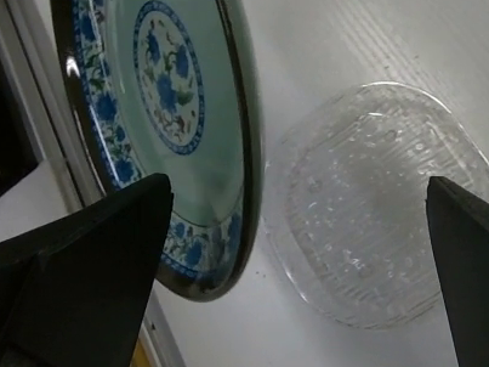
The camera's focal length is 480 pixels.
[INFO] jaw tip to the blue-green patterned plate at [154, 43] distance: 2.8 in
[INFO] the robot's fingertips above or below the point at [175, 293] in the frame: above
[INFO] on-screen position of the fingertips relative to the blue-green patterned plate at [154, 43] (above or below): below
